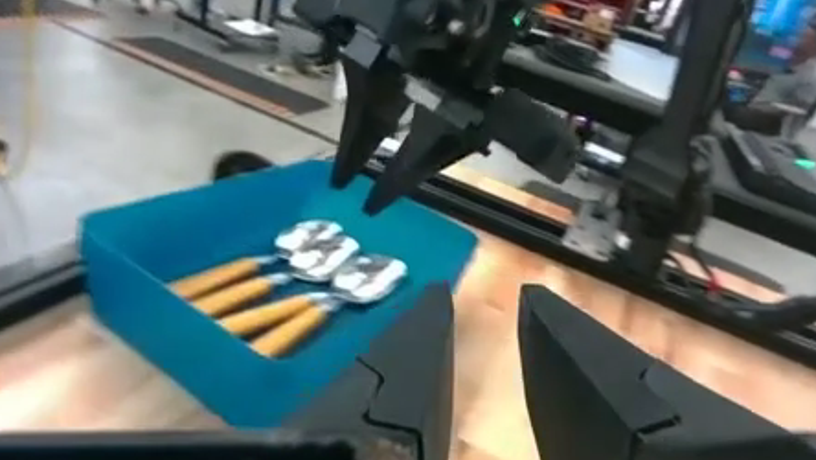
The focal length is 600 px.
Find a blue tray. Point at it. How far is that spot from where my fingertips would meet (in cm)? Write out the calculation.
Where the fingertips would meet: pixel (488, 308), depth: about 11.0 cm
Blue tray: pixel (160, 238), depth: about 43.6 cm
Ahead = object depth - fingertip depth = 43.6 - 11.0 = 32.6 cm
Right of the fingertips: about -21.0 cm
Down from the fingertips: about 0.6 cm
Straight-line distance = sqrt(ahead^2 + right^2 + down^2) = sqrt(32.6^2 + (-21.0)^2 + 0.6^2) = 38.8 cm
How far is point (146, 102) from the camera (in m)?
3.086
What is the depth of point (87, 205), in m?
2.080
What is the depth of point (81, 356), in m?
0.360
